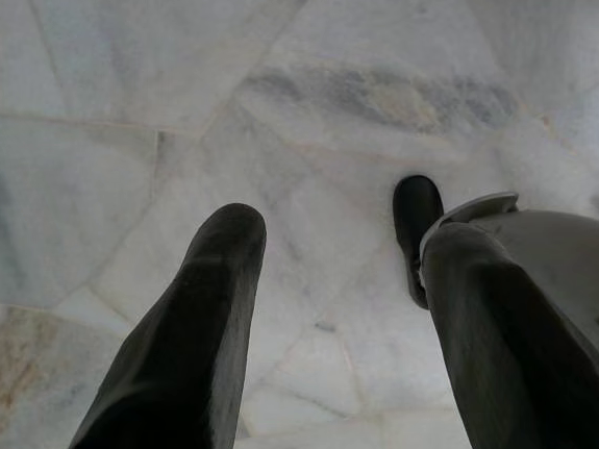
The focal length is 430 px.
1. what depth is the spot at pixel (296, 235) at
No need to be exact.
65 cm.
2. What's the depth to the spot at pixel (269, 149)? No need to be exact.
64 cm.
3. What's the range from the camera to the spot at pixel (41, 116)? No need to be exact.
68 cm.
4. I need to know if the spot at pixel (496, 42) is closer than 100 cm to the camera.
Yes.
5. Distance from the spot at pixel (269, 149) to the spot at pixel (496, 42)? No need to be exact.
35 cm.
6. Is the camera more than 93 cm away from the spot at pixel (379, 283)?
No.
